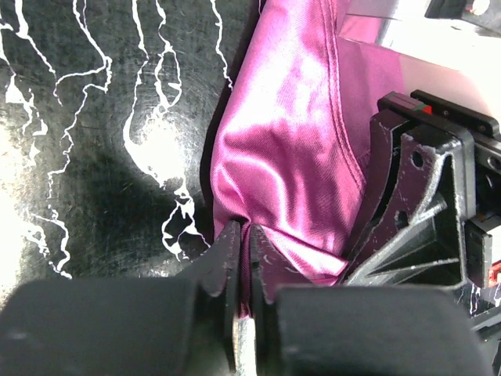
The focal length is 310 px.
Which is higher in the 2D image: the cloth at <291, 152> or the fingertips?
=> In the 2D image, the cloth at <291, 152> appears higher than the fingertips.
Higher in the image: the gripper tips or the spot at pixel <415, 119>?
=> In the image, the spot at pixel <415, 119> appears higher than the gripper tips.
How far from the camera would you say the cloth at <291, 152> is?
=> About 16.5 cm from the camera.
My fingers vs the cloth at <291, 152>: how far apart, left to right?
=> Best guess: 2.3 cm to the right.
